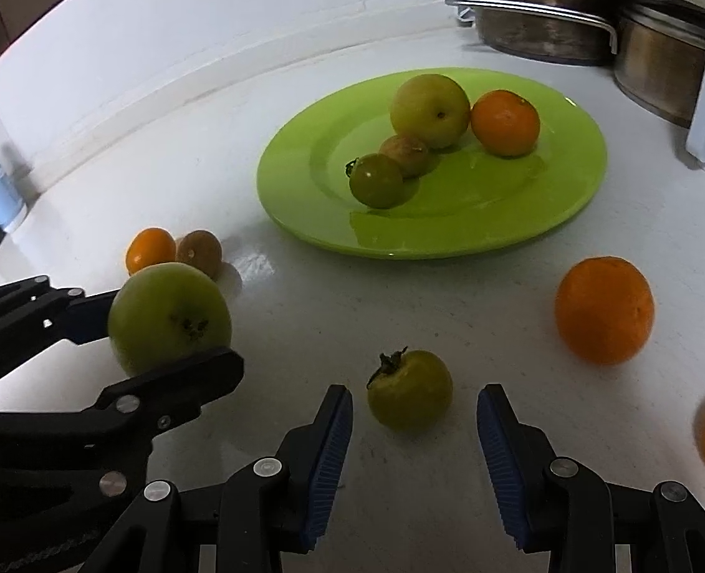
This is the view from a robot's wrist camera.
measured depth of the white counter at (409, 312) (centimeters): 16.5
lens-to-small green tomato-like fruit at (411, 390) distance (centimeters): 11.8
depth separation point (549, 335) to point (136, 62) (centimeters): 26.3
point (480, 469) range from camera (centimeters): 11.7
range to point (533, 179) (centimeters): 18.8
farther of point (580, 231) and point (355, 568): point (580, 231)
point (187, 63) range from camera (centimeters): 42.7
